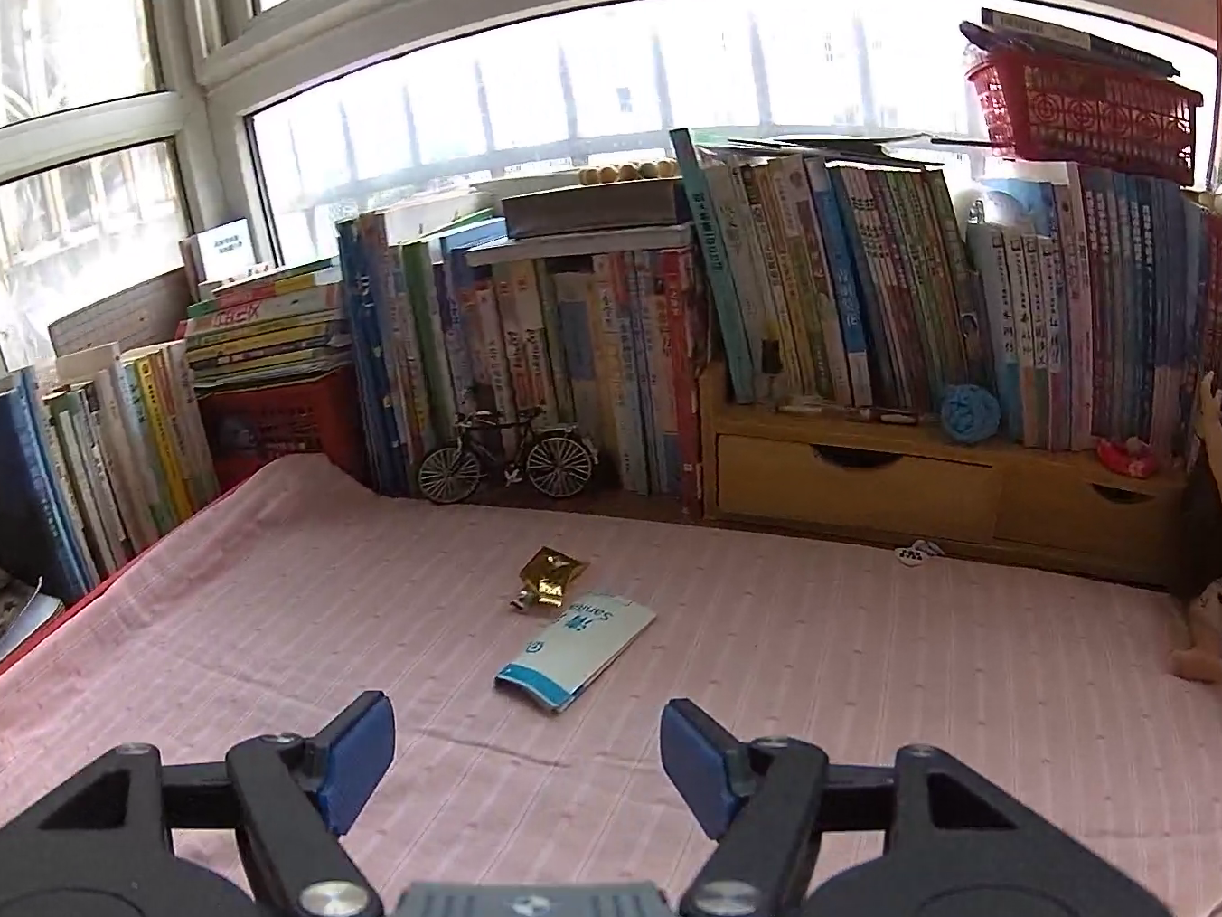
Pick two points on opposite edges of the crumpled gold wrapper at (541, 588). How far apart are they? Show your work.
Real span: about 5.0 cm
Edges: (531, 608), (561, 553)
Span in pixels = sqrt((561 - 531)^2 + (608 - 553)^2) = 63 px
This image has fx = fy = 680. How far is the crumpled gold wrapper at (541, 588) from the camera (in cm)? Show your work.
Distance = focal length * real span / span in pixels = 680 * 5.0 / 63 = 54.0 cm
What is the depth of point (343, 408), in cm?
67.8
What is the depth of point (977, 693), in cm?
34.9
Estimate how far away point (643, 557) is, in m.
0.539
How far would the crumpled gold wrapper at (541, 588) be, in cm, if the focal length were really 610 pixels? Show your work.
Distance = focal length * real span / span in pixels = 610 * 5.0 / 63 = 48.4 cm
